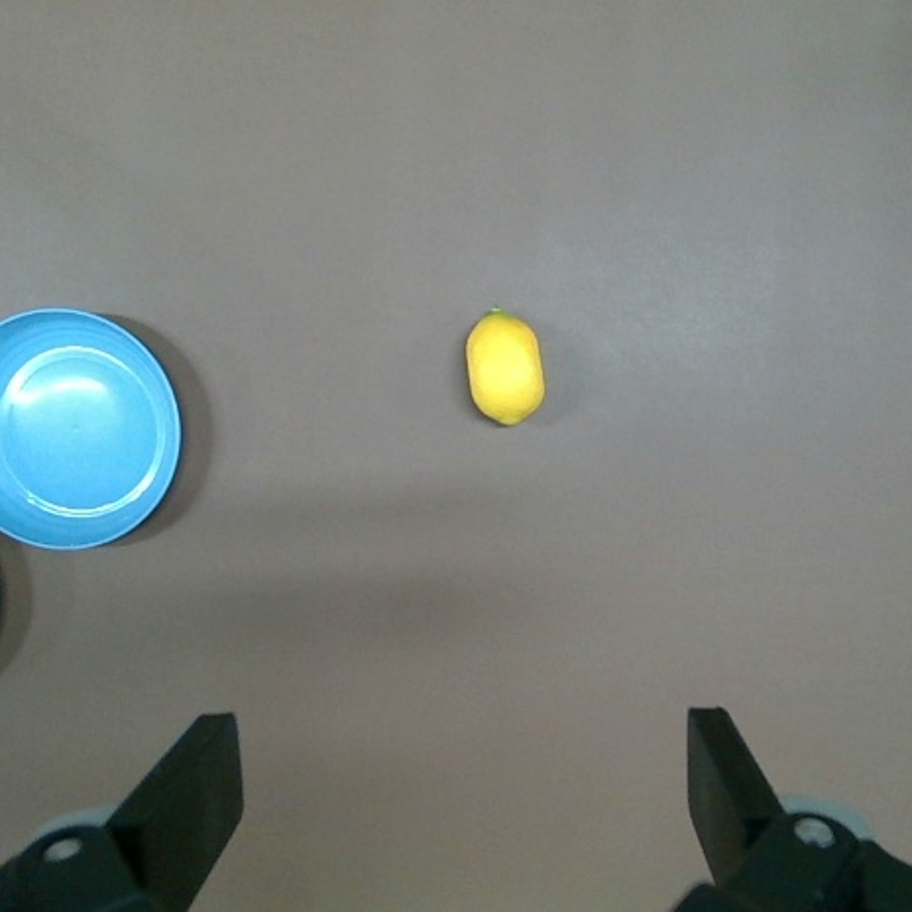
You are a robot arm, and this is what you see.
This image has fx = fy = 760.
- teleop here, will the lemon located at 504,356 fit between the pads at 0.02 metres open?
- No.
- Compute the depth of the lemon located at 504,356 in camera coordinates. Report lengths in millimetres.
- The range from the camera to the lemon located at 504,356 is 569 millimetres.
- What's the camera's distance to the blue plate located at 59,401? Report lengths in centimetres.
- In this image, the depth of the blue plate located at 59,401 is roughly 63.7 centimetres.
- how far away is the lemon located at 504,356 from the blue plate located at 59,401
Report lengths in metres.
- A string stretched from the blue plate located at 59,401 to the lemon located at 504,356 would measure 0.383 metres.
